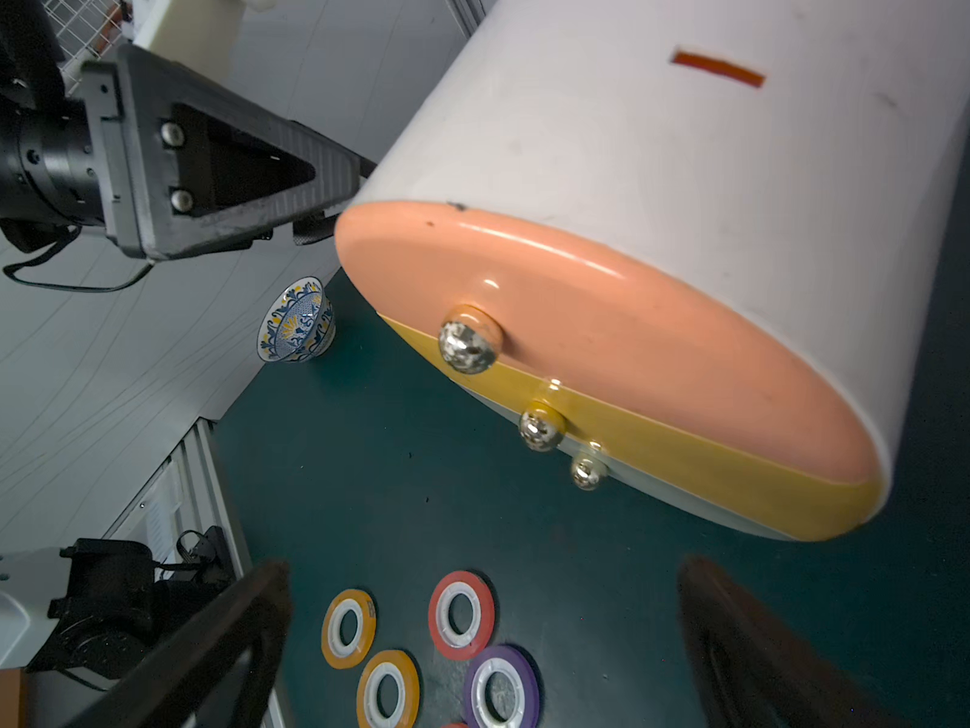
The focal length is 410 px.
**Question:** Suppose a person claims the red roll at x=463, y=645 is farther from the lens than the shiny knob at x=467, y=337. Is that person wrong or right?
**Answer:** Right

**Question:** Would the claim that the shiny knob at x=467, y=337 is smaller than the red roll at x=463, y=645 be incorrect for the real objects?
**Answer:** No

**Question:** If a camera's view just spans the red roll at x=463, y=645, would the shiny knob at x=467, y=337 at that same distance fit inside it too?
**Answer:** Yes

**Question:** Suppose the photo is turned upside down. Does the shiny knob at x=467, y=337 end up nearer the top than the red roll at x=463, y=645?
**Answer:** No

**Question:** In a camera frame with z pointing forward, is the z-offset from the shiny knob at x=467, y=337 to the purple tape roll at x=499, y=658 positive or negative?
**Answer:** Positive

